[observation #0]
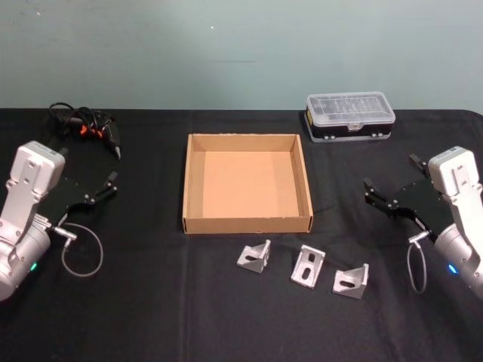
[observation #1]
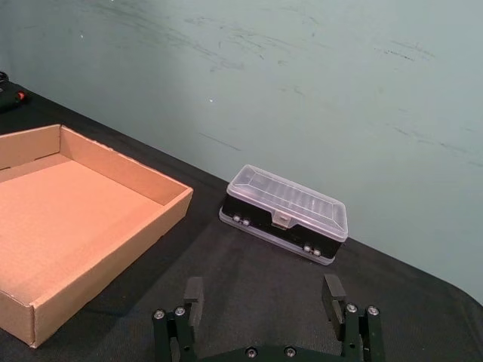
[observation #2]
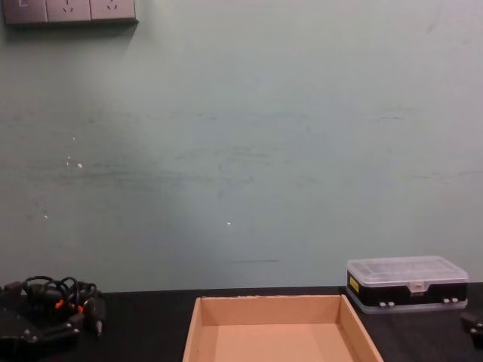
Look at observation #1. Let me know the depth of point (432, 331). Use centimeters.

32.9 cm

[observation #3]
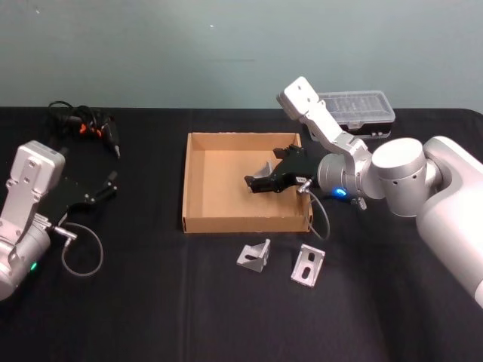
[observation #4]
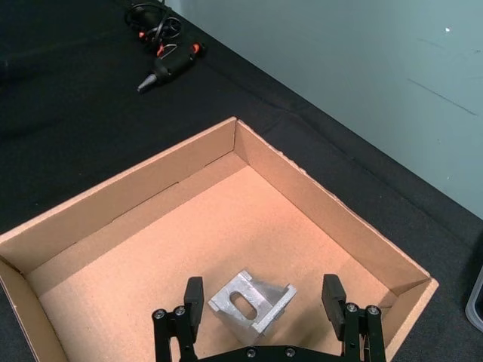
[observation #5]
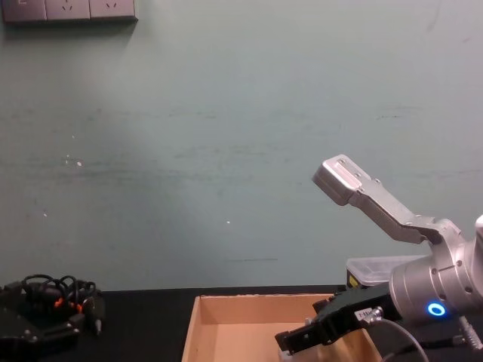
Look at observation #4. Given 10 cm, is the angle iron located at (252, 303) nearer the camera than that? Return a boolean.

false

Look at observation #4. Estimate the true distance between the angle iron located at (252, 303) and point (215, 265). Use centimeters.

3.9 cm

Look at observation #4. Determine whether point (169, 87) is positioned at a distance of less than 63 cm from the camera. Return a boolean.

true

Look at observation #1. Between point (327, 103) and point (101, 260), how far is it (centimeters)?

55.5 cm

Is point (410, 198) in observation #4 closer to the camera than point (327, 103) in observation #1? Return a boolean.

true

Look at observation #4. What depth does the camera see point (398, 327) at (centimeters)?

17.1 cm

